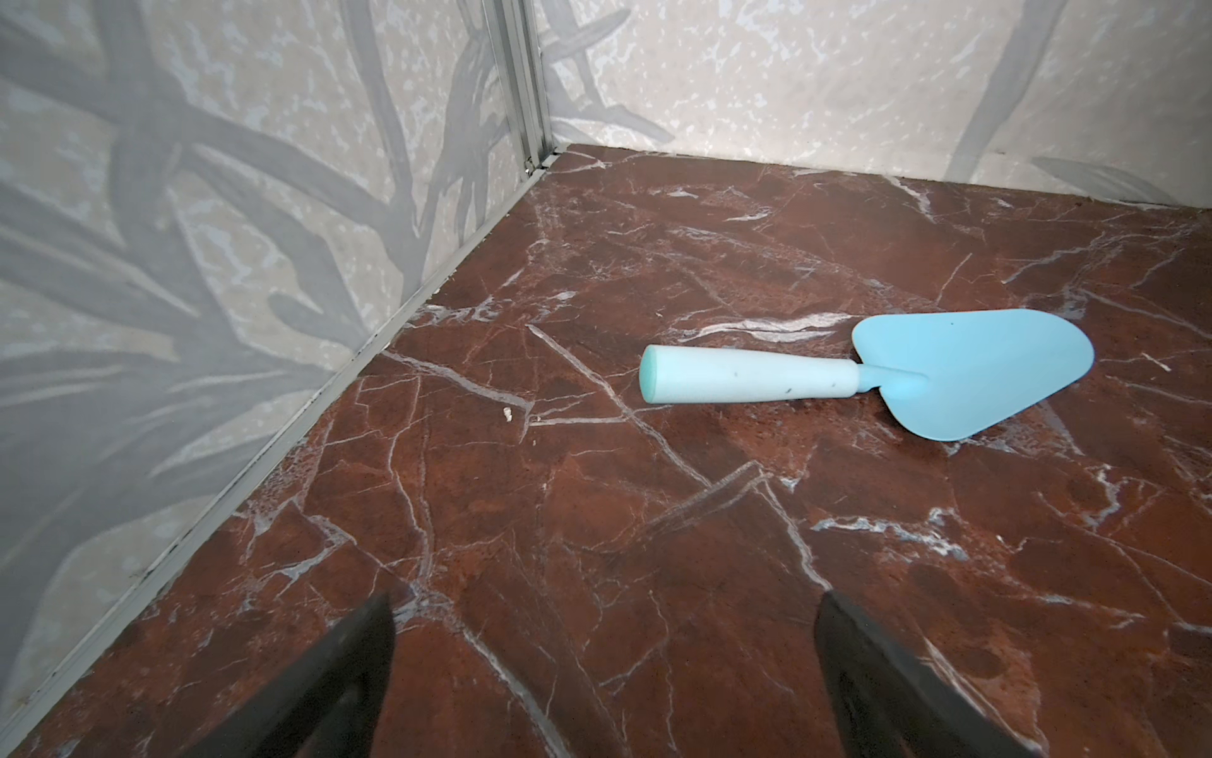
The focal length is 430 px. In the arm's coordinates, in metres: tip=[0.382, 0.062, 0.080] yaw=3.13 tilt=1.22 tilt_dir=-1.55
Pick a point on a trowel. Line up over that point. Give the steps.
Trowel: pixel (970, 371)
Where the gripper would land: (617, 687)
Error right in the picture ≈ 0.170 m
Error up in the picture ≈ 0.109 m
Picture right, in the arm's axes = (cos(yaw), sin(yaw)) = (cos(3.13), sin(3.13)) = (-1.000, 0.012)
Picture up, in the arm's axes = (-sin(yaw), cos(yaw)) = (-0.012, -1.000)
Move = error right * picture right + error up * picture up = 0.170 * (-1.000, 0.012) + 0.109 * (-0.012, -1.000) = (-0.171, -0.107) m
Goal = tip + move = (0.382, 0.062) + (-0.171, -0.107) = (0.211, -0.045) m
Length of the move = sqrt((-0.171)^2 + (-0.107)^2) = 0.202 m
Already lined up (within 0.02 m)? 0.202 >= 0.02, so no
